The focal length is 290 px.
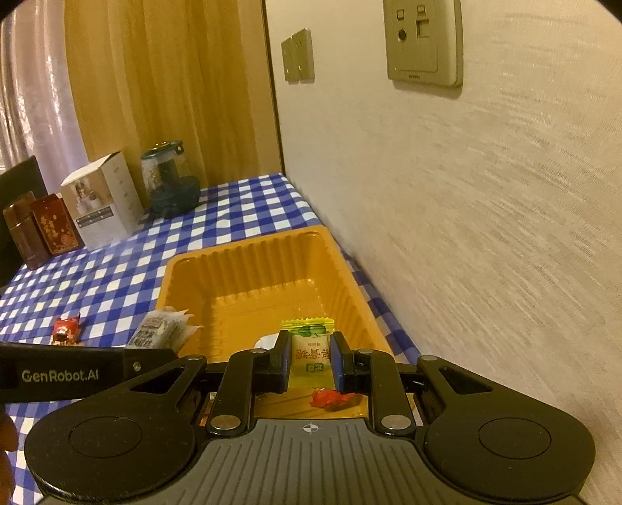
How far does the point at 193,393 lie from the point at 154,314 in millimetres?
136

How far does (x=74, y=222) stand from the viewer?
50.9 centimetres

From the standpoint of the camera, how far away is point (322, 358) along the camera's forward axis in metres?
0.13

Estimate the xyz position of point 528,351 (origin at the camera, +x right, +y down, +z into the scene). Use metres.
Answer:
(0.140, 0.053, 0.141)

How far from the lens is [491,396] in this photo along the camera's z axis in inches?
2.35

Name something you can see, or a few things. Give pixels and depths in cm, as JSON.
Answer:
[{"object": "yellow-green candy", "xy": [309, 346], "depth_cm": 13.3}, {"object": "red candy", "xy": [331, 399], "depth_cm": 23.5}]

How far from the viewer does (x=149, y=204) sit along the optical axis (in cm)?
68.6

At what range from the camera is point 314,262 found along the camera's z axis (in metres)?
0.38

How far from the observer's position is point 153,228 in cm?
58.7

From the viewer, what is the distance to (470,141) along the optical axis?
153 mm

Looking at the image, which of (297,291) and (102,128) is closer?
(297,291)

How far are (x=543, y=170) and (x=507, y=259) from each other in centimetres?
6.3

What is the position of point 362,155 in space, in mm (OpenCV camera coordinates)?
(60, -128, 309)

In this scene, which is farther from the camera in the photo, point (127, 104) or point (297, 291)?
point (127, 104)

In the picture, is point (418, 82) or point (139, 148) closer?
point (418, 82)

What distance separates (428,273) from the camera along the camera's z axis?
246 mm

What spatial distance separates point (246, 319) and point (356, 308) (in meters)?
0.15

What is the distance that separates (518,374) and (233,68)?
0.76m
